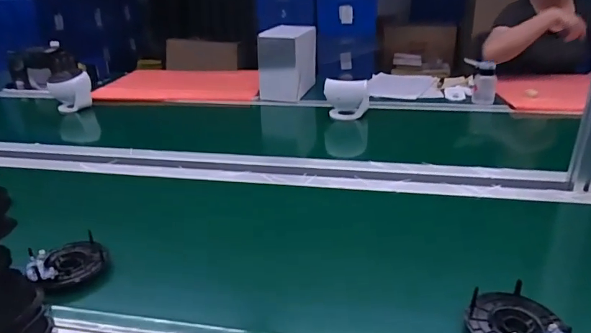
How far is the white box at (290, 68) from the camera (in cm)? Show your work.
Edge pixels: (286, 24), (286, 102)
Physical size ≈ 24.6 cm
Size in pixels = 102 - 24 = 78 px
Focal length ≈ 430 px
Depth = focal length × physical size / size in pixels = 430 × 24.6 / 78 = 135.6 cm
